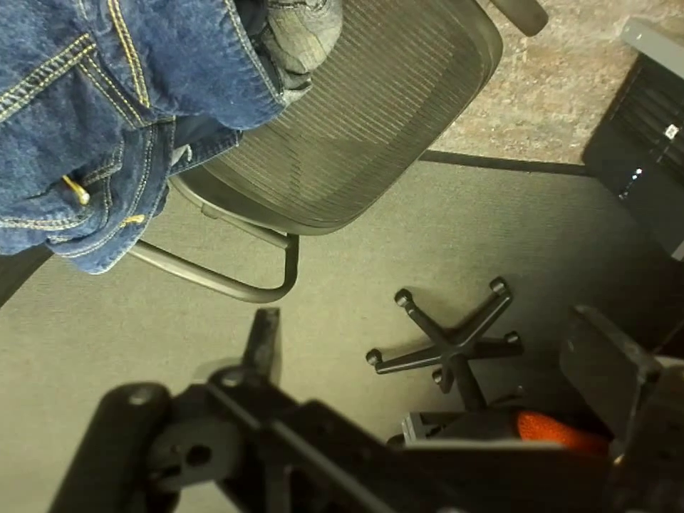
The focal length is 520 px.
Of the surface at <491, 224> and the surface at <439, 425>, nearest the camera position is the surface at <491, 224>.
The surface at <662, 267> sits 1.90 metres from the camera.
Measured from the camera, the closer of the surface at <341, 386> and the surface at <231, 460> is the surface at <231, 460>.
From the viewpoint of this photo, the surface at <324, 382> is 2.21 metres away.
